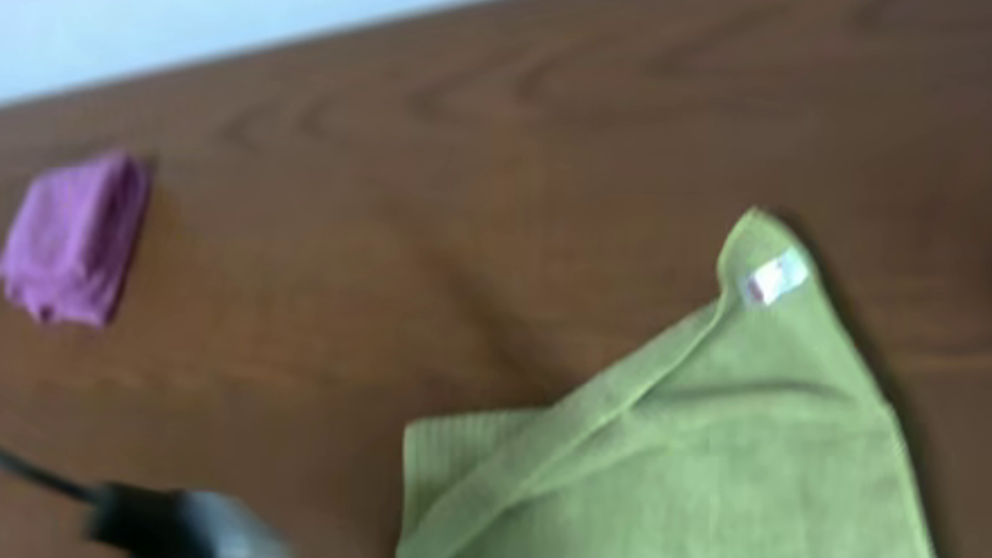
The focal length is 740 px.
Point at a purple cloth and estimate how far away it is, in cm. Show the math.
Pixel: (68, 251)
Edge pixels: (44, 322), (96, 158)
Size in pixels = √((96 - 44)² + (322 - 158)²) = 172 px
True size ≈ 15.5 cm
Depth = focal length × true size / size in pixels = 740 × 15.5 / 172 = 66.7 cm
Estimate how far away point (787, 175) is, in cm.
46.4
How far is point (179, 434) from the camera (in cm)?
56.5
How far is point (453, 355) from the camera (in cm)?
50.4
